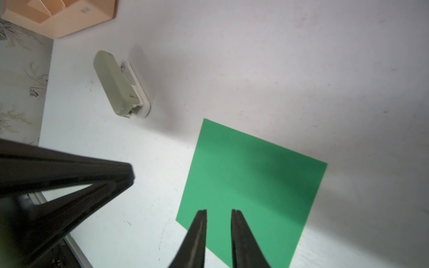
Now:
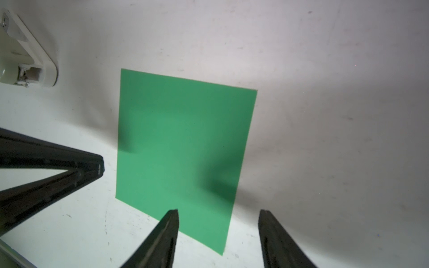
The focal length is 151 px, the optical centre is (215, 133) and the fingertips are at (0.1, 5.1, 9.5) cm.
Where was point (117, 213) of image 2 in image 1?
[173, 234]
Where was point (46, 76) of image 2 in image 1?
[143, 112]
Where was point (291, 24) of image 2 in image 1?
[366, 117]
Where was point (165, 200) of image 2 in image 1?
[223, 236]
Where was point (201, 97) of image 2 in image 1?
[271, 157]
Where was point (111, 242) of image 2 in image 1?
[161, 258]
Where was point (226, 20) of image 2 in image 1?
[304, 102]
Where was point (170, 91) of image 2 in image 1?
[244, 145]
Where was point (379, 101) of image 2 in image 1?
out of view
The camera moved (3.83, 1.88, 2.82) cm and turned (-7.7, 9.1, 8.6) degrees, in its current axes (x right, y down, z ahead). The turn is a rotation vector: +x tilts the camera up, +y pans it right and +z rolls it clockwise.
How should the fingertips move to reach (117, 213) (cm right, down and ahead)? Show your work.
Match in image 1: (173, 234)
Lens distortion: small
Corrected for the turn = (173, 234) rotated by (7.7, -9.1, -8.6) degrees = (164, 217)
Parallax in x = 164 − 117 = 47 px
Pixels from centre = 164 − 215 = -51 px
Depth = (focal length × move right − pixels from centre × move ahead) ÷ parallax = (151 × 3.83 − (-51) × 2.82) ÷ 47 = (578.33 − (-143.82)) ÷ 47 = 722.15 ÷ 47 = 15.4 cm
Right of the camera ≈ -10.1 cm
Down from the camera ≈ 7.6 cm
Offset = (right, down, depth) − fingertips = (-10.1, 7.6, 15.4) − (0.1, 5.1, 9.5) = (-10.2, 2.5, 5.9) cm
Between the fingers? no
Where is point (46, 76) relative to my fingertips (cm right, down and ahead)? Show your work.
Match in image 1: (143, 112)
Lens distortion: small
Corrected for the turn = (143, 112) rotated by (7.7, -9.1, -8.6) degrees = (104, 102)
Parallax in x = 104 − 46 = 58 px
Pixels from centre = 104 − 215 = -111 px
Depth = (focal length × move right − pixels from centre × move ahead) ÷ parallax = (151 × 3.83 − (-111) × 2.82) ÷ 58 = (578.33 − (-313.02)) ÷ 58 = 891.35 ÷ 58 = 15.4 cm
Right of the camera ≈ -17.4 cm
Down from the camera ≈ -5.4 cm
Offset = (right, down, depth) − fingertips = (-17.4, -5.4, 15.4) − (0.1, 5.1, 9.5) = (-17.5, -10.5, 5.9) cm
Between the fingers? no
